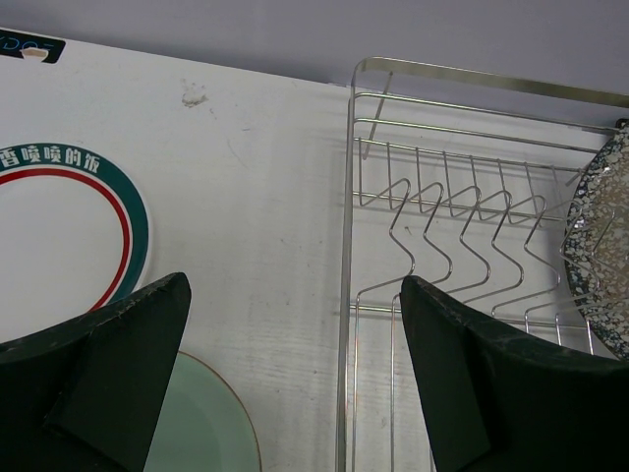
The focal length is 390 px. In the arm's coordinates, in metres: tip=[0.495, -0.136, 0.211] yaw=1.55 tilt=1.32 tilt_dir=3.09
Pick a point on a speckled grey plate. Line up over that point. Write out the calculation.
Speckled grey plate: pixel (597, 241)
Going straight down, the gripper lands at: (267, 355)
Offset right in the image ≈ 0.265 m
Offset up in the image ≈ 0.087 m
Image right, in the arm's axes = (cos(yaw), sin(yaw)) = (cos(1.55), sin(1.55)) = (0.021, 1.000)
Image up, in the arm's axes = (-sin(yaw), cos(yaw)) = (-1.000, 0.021)
Move = offset right × image right + offset up × image up = 0.265 × (0.021, 1.000) + 0.087 × (-1.000, 0.021) = (-0.081, 0.267) m
New position = tip + move = (0.495, -0.136) + (-0.081, 0.267) = (0.414, 0.131) m
Distance to move = √((-0.081)² + 0.267²) = 0.279 m
Lined up before the move (within 0.02 m)? 0.279 ≥ 0.02, so no
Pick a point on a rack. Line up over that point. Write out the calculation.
Rack: pixel (459, 202)
Going straight down, the gripper lands at: (267, 355)
Offset right in the image ≈ 0.192 m
Offset up in the image ≈ 0.159 m
Image right, in the arm's axes = (cos(yaw), sin(yaw)) = (cos(1.55), sin(1.55)) = (0.021, 1.000)
Image up, in the arm's axes = (-sin(yaw), cos(yaw)) = (-1.000, 0.021)
Move = offset right × image right + offset up × image up = 0.192 × (0.021, 1.000) + 0.159 × (-1.000, 0.021) = (-0.155, 0.195) m
New position = tip + move = (0.495, -0.136) + (-0.155, 0.195) = (0.340, 0.059) m
Distance to move = √((-0.155)² + 0.195²) = 0.249 m
Lined up before the move (within 0.02 m)? 0.249 ≥ 0.02, so no
